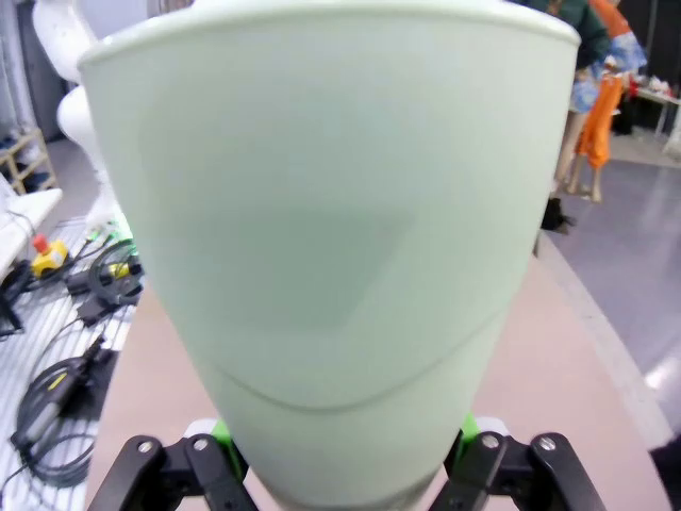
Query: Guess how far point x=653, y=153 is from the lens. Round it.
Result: It's 130 in away.
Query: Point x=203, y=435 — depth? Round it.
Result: 4 in or so.
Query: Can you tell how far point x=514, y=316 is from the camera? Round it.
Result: Its depth is about 18 in.
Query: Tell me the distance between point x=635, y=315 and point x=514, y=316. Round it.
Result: Around 67 in, point to point.
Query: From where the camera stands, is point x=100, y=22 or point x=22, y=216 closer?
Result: Point x=22, y=216, it seems.
